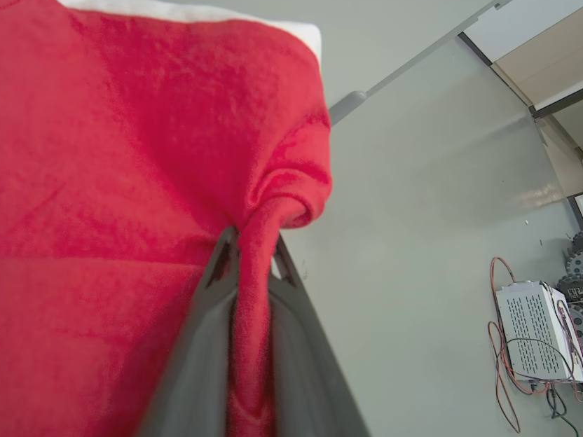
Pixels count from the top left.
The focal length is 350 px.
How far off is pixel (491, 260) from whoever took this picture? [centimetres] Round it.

It's about 164 cm away.

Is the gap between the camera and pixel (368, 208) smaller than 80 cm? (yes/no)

no

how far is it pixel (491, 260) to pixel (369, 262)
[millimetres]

Somewhere around 839 mm.

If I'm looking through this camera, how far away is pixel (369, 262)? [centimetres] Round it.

It's 108 cm away.

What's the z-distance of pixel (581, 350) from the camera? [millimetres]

1417 mm, roughly.

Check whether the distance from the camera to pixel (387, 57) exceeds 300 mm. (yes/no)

yes

